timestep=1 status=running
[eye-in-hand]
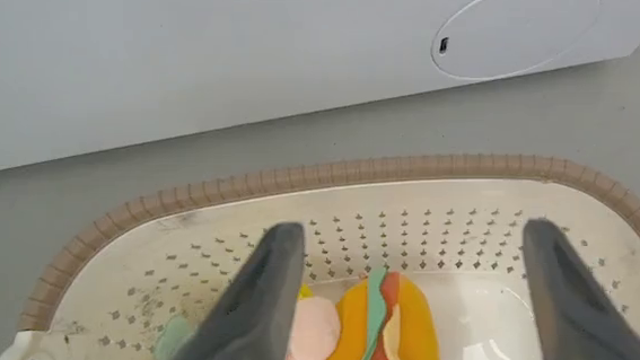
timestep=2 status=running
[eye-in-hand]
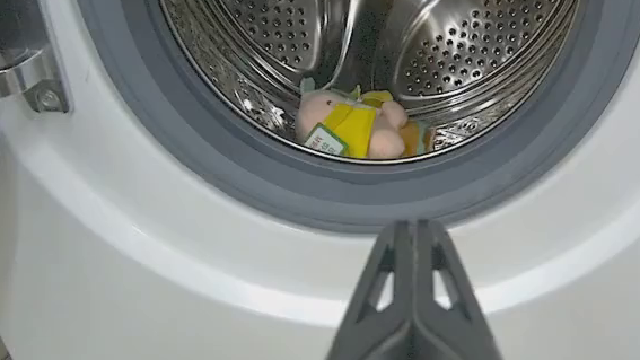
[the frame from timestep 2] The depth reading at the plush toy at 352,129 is 54.5 cm.
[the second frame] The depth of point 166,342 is 48.8 cm.
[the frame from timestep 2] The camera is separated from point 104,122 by 40.8 cm.
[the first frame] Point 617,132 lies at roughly 41.6 cm from the camera.
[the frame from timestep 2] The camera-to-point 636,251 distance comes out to 36.6 cm.
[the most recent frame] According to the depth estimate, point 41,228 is 43.9 cm from the camera.
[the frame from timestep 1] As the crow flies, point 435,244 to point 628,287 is 11.5 cm.
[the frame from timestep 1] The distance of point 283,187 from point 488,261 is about 15.3 cm.
